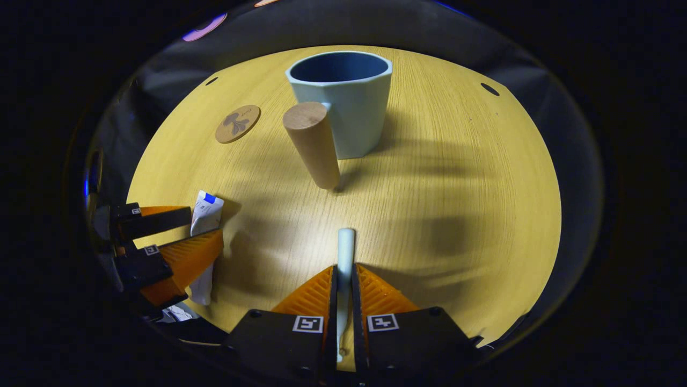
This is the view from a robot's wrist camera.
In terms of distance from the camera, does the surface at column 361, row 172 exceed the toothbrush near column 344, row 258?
Yes.
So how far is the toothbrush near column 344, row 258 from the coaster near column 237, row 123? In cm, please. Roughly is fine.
Approx. 22 cm.
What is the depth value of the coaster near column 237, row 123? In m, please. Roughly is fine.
Approx. 0.17 m.
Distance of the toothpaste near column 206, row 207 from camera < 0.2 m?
Yes.
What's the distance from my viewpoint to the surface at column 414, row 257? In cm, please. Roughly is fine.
Approx. 12 cm.
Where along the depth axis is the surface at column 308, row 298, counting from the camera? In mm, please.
Approx. 87 mm.
